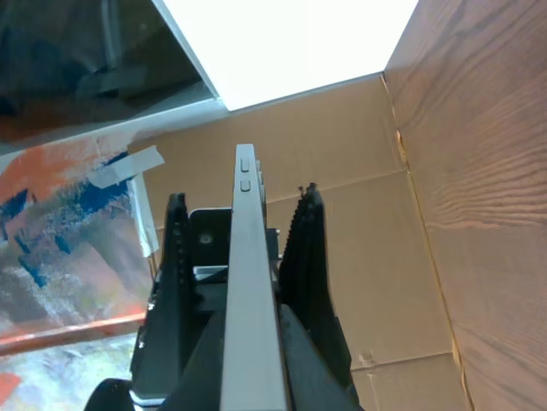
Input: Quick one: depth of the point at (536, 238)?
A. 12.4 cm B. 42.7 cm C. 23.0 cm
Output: B.
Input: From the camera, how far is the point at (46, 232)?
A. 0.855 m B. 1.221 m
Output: A.
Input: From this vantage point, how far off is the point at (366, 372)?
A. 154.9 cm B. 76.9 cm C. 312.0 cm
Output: B.
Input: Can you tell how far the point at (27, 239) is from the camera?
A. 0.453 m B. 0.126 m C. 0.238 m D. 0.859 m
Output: D.
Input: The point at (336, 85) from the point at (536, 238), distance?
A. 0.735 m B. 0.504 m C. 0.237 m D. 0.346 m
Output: B.
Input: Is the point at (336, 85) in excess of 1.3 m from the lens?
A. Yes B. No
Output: B.
